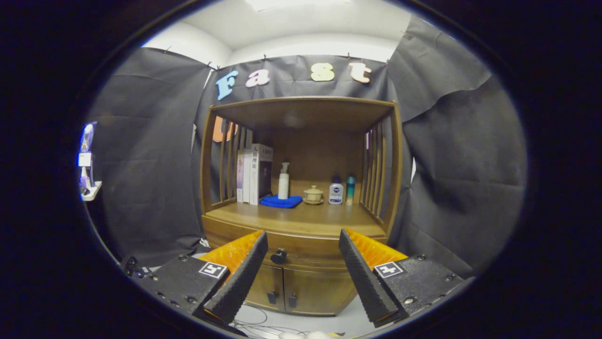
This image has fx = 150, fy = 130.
In this photo, of the dark round knob located at <278, 256> and the wooden cabinet located at <301, 221>, the one closer to the camera is the dark round knob.
Of pixel <400, 76> and pixel <308, 227>, the lower depth value goes to pixel <308, 227>.
Looking through the camera, the wooden drawer located at <301, 252> is about 334 millimetres away.
The distance between the lens and the brown cabinet located at <301, 282> is 338 millimetres.
Measured point to point, the dark round knob located at <278, 256> and the wooden cabinet located at <301, 221> are 145 millimetres apart.
Of pixel <394, 204> and pixel <321, 204>, the one nearer the lens is pixel <394, 204>.
